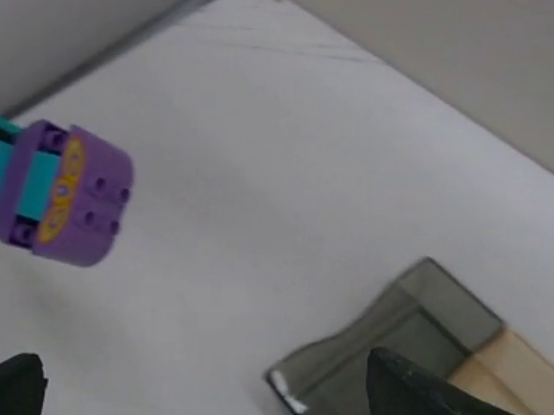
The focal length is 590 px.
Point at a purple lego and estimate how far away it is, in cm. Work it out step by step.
Location: (79, 227)
Endpoints: (68, 261), (106, 141)
Span in the image = √((106 - 68)² + (261 - 141)²) = 126 px
Actual span ≈ 5.8 cm
Depth = focal length · actual span / span in the image = 590 · 5.8 / 126 = 27.2 cm
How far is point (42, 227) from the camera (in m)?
0.267
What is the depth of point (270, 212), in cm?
57.1
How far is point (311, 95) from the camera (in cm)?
64.1
